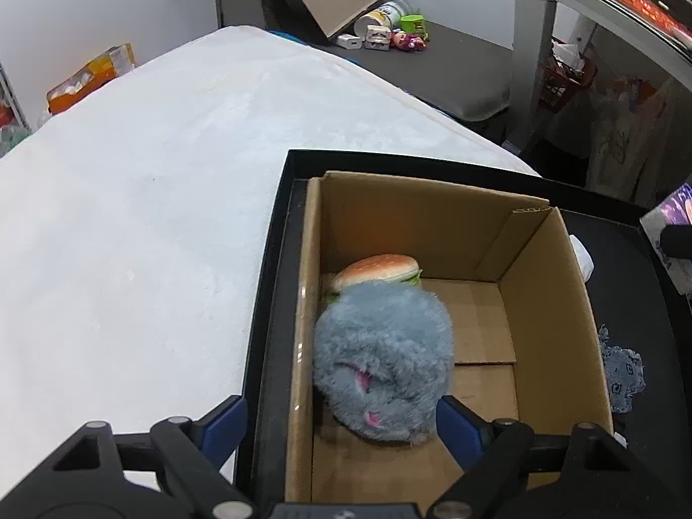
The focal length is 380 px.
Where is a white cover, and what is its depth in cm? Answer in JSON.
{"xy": [101, 258], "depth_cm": 28.4}
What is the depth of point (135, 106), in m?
0.397
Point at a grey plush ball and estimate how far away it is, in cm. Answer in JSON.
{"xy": [382, 340], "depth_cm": 17.2}
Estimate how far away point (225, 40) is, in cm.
48.6
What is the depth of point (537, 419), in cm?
21.3
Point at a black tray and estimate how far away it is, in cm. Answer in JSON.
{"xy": [632, 295], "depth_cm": 30.1}
